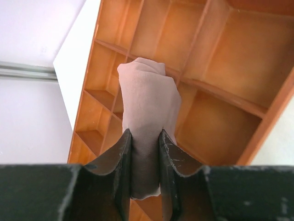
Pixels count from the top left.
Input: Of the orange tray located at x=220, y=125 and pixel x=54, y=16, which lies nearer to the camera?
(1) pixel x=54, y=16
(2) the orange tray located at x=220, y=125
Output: 2
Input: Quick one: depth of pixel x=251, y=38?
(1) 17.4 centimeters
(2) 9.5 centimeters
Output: 1
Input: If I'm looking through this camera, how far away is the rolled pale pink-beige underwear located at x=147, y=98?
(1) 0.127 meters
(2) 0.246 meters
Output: 1
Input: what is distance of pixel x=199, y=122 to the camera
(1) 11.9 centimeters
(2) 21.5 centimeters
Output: 2
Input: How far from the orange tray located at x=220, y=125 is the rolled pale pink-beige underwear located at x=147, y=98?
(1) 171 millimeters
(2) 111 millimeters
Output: 2
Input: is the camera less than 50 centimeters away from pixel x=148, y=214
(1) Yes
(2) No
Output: 1
